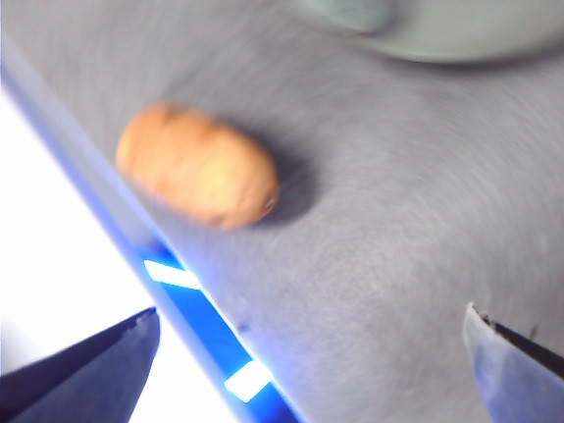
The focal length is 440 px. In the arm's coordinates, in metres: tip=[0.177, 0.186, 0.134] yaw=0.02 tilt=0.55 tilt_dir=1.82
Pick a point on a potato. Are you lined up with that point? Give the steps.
Potato: pixel (196, 167)
Where the gripper would land: (348, 313)
Error right in the image ≈ -0.076 m
Error up in the image ≈ 0.074 m
Image right, in the arm's axes = (cos(yaw), sin(yaw)) = (cos(0.02), sin(0.02)) = (1.000, 0.020)
Image up, in the arm's axes = (-sin(yaw), cos(yaw)) = (-0.020, 1.000)
Move = error right * image right + error up * image up = -0.076 * (1.000, 0.020) + 0.074 * (-0.020, 1.000) = (-0.077, 0.072) m
New position = tip + move = (0.177, 0.186) + (-0.077, 0.072) = (0.100, 0.258) m
Distance to move = sqrt((-0.077)^2 + 0.072^2) = 0.105 m
Lined up (within 0.02 m)? 0.105 >= 0.02, so no
